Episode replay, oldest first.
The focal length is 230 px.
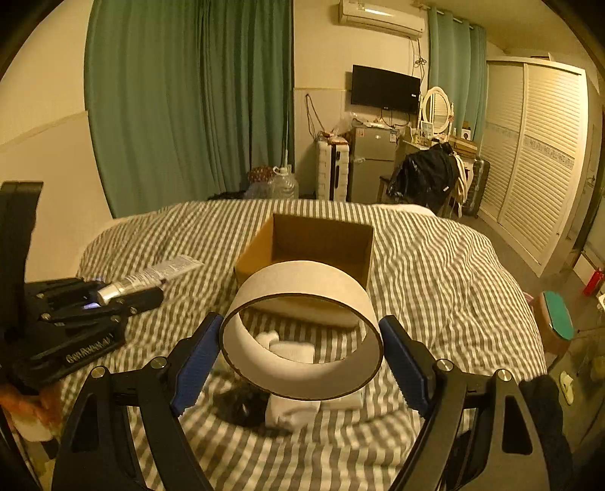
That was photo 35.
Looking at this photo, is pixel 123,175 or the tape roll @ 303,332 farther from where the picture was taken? The more distant is pixel 123,175.
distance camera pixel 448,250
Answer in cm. 55.1 cm or so.
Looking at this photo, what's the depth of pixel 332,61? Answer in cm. Close to 168.9 cm.
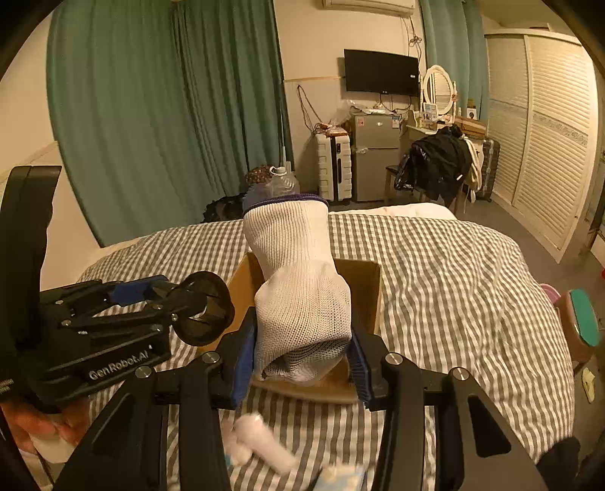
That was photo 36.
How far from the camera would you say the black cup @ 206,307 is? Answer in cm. Around 16.5 cm.
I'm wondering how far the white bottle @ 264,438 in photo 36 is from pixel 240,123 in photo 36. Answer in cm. It's about 239.9 cm.
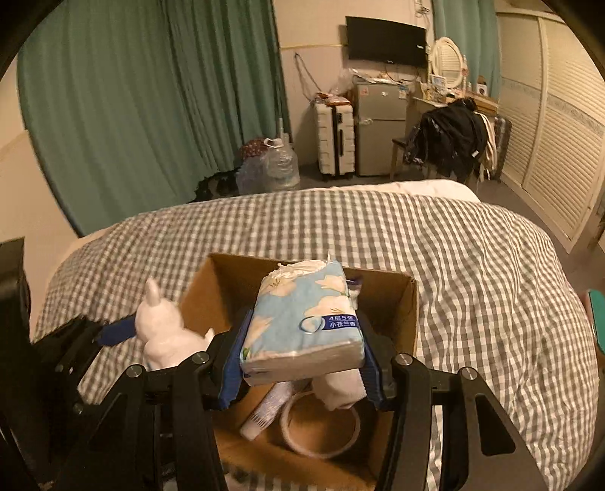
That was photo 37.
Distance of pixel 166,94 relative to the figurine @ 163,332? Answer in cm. About 205.9 cm.
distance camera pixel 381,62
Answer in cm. Close to 141.3 cm.
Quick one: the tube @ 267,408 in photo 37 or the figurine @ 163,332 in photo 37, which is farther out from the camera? The tube is further away.
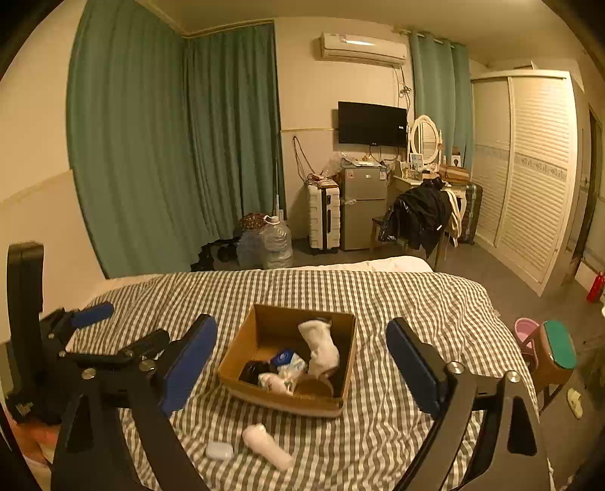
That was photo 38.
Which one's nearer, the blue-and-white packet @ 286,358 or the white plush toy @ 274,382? The nearer one is the white plush toy.
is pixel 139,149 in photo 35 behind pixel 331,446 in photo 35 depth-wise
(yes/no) Yes
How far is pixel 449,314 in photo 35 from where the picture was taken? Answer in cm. Roughly 40.9 cm from the viewpoint.
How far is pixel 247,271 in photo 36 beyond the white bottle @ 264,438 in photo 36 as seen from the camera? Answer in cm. Roughly 16.0 cm.
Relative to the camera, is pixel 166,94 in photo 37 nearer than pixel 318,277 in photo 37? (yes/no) No
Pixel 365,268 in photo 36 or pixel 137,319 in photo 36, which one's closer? I'd say pixel 137,319 in photo 36.
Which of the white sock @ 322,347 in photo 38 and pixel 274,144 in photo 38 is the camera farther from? Pixel 274,144 in photo 38 is further away.
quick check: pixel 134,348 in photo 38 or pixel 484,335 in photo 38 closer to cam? Pixel 134,348 in photo 38 is closer.
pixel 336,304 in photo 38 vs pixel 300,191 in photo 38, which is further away Pixel 300,191 in photo 38 sits farther back.
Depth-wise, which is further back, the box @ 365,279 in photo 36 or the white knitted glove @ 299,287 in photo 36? It's the box.
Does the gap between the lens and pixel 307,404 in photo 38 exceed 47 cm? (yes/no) No
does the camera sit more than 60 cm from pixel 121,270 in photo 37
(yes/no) No
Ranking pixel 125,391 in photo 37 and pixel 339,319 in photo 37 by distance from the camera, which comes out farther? Pixel 339,319 in photo 37 lies farther out.
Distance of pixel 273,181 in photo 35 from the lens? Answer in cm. Roughly 180.9 cm from the viewpoint.
